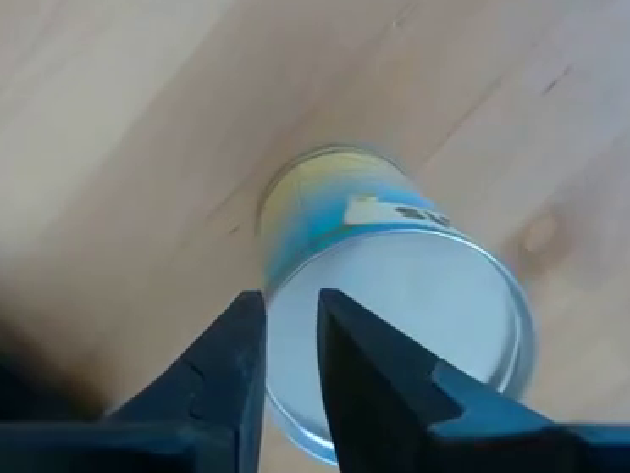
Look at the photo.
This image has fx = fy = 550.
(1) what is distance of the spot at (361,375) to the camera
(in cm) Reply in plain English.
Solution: About 7.9 cm from the camera.
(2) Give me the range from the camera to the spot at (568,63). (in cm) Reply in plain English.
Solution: Estimated at 21.6 cm.
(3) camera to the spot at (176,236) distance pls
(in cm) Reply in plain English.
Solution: Close to 22.3 cm.
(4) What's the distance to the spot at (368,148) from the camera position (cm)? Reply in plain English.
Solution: Estimated at 21.9 cm.
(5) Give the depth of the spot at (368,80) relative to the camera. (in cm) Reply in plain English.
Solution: The depth is 21.0 cm.
